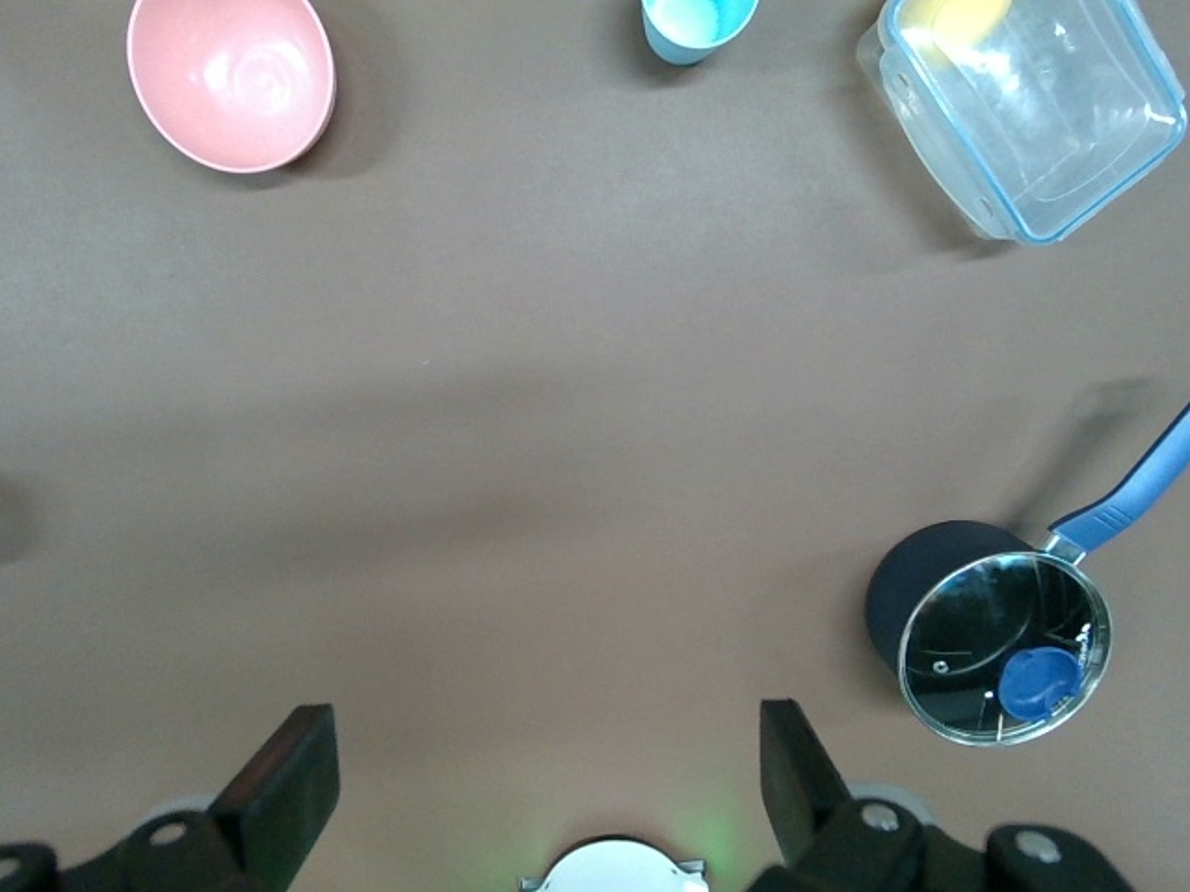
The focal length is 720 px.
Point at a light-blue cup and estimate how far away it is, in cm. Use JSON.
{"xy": [683, 28], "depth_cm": 52.0}
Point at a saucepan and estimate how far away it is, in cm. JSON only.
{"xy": [990, 623], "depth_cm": 60.9}
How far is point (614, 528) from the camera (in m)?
0.626
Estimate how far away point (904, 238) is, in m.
0.569
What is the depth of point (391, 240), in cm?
56.3
